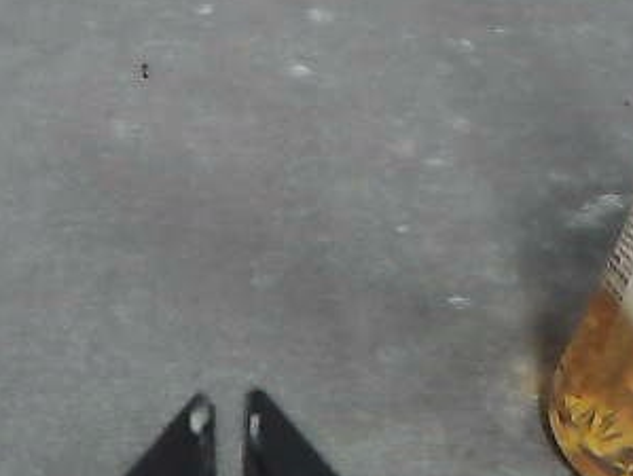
> So how far away from us is pixel (547, 257) in this picture? I need it in centimeters.
~36.6 cm
> how far pixel (464, 331) from pixel (39, 178)
I need it in centimeters.
~17.1 cm
> Tell me the distance from the viewpoint to pixel (593, 242). I need it in centimeters.
~37.7 cm
> I'm trying to tell which is farther from the camera, pixel (464, 331) or pixel (153, 161).
pixel (153, 161)
